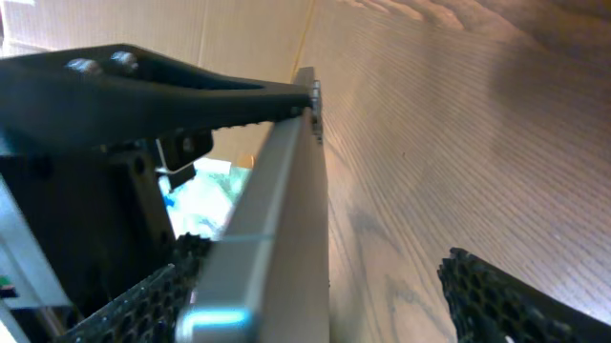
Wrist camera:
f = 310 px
Prompt: What's the camera depth reading for point (x=203, y=65) (cm)?
Response: approximately 69.0 cm

Prompt: Find the distance between point (x=493, y=224) and point (x=141, y=63). Report lengths in cm.
Response: approximately 20.6 cm

Prompt: What depth does the camera see point (x=556, y=183) at (cm)?
Response: approximately 16.1 cm

Prompt: From where the camera stands, is point (x=141, y=63) or point (x=347, y=150) closer?
Response: point (x=141, y=63)

Prompt: Along the viewing direction, how far away is point (x=285, y=74) (cm)?
Response: approximately 73.1 cm

